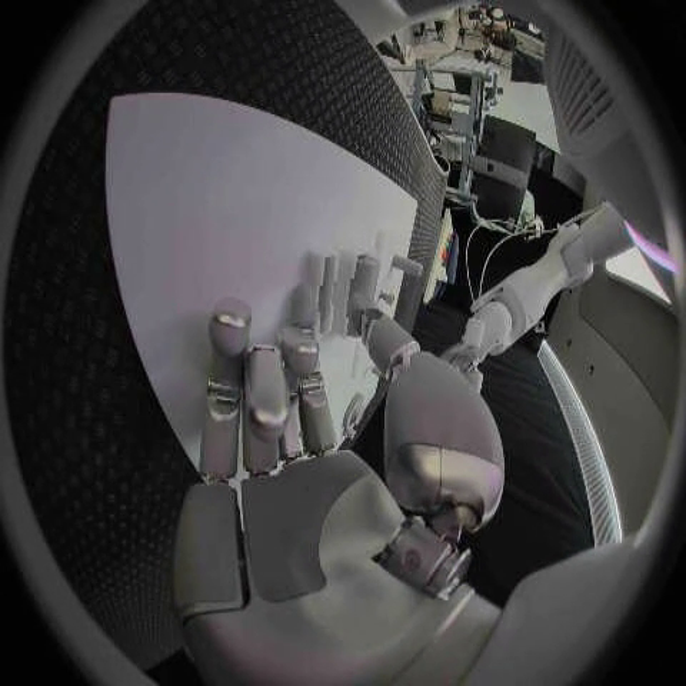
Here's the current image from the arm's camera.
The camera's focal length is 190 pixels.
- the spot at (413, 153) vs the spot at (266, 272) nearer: the spot at (266, 272)
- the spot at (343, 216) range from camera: 0.148 m
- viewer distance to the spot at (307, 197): 0.112 m
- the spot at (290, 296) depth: 0.133 m
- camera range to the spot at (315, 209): 0.121 m
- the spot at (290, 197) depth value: 0.102 m
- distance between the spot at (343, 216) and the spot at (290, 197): 0.059 m
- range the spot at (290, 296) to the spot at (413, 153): 0.272 m
